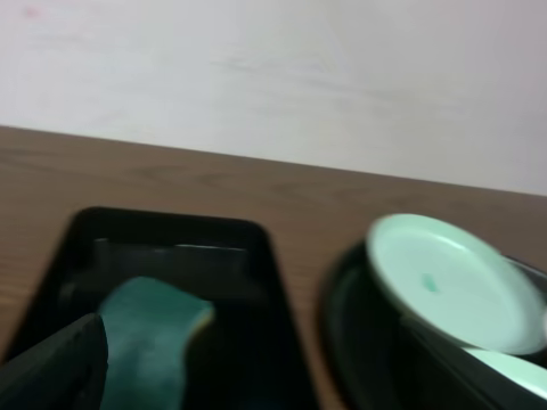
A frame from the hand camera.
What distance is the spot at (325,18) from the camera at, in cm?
About 53.3 centimetres
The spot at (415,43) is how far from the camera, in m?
About 0.580 metres
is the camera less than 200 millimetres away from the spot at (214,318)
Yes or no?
No
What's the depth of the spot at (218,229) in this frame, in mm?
About 360 millimetres
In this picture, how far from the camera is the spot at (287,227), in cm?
About 46.3 centimetres
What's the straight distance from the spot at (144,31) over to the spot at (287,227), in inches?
About 12.9 inches
